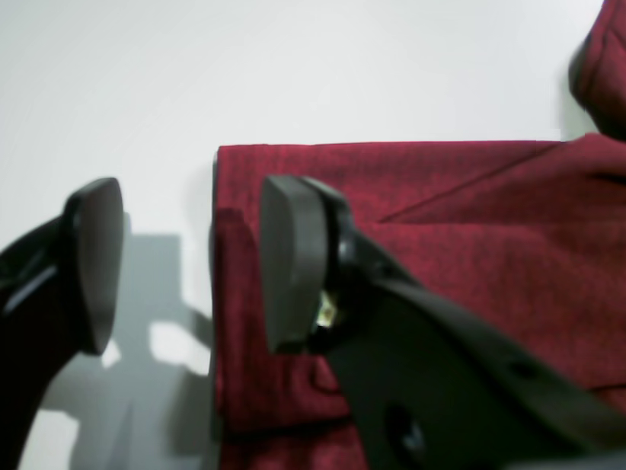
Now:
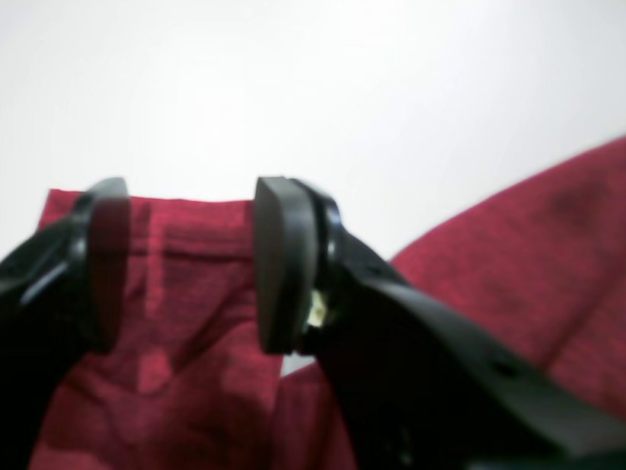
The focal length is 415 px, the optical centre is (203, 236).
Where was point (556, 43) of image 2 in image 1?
out of view
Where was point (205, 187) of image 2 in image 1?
out of view
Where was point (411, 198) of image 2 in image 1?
out of view
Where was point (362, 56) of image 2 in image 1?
out of view
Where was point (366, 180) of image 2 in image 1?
out of view
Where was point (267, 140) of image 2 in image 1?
out of view
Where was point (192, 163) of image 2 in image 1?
out of view
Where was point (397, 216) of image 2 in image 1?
out of view
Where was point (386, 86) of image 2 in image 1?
out of view
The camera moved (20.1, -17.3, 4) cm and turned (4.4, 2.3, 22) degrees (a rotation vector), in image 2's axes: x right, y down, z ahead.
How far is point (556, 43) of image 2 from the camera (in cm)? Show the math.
Match in image 1: out of view, so can't triangulate
Depth ≈ 13.5 cm
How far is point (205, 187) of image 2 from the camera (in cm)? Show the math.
Match in image 1: out of view, so can't triangulate
Depth ≈ 15.5 cm
